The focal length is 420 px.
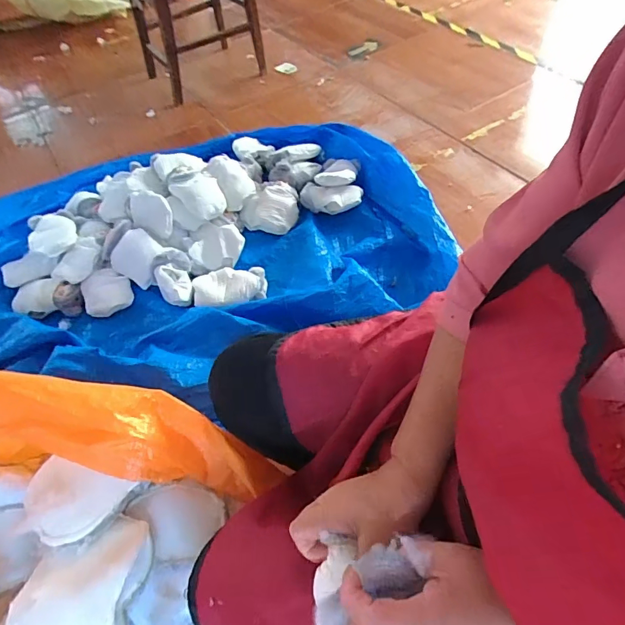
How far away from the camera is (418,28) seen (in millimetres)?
1921

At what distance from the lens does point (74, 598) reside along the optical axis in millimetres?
463

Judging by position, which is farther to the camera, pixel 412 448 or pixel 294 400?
pixel 294 400

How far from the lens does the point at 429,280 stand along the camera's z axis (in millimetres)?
1117

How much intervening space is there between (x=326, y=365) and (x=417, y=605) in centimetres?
25.1

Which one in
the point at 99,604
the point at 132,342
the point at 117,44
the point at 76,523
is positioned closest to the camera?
the point at 99,604

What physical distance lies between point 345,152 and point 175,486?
107.4 cm

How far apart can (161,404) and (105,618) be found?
23.7 centimetres

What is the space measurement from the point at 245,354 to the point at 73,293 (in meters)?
0.762

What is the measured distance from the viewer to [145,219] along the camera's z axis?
1.082 metres

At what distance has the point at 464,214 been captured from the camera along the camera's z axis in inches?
48.46

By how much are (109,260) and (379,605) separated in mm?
1025

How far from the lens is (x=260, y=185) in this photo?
122.1 centimetres

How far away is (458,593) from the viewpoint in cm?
27.5

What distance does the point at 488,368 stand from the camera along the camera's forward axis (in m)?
0.279

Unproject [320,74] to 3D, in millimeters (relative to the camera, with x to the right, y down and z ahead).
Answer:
(35, -988, 1756)

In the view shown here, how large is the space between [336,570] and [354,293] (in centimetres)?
65.4

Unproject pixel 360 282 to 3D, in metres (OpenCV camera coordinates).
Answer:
(0.106, -0.066, 0.945)

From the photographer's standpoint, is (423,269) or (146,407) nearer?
(146,407)

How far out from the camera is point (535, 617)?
0.216m

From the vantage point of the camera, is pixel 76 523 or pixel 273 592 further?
pixel 76 523

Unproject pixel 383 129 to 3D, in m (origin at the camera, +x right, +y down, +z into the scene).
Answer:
(0.245, -0.635, 1.462)

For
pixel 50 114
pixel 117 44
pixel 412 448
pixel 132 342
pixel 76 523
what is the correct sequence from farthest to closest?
pixel 117 44 → pixel 50 114 → pixel 132 342 → pixel 76 523 → pixel 412 448
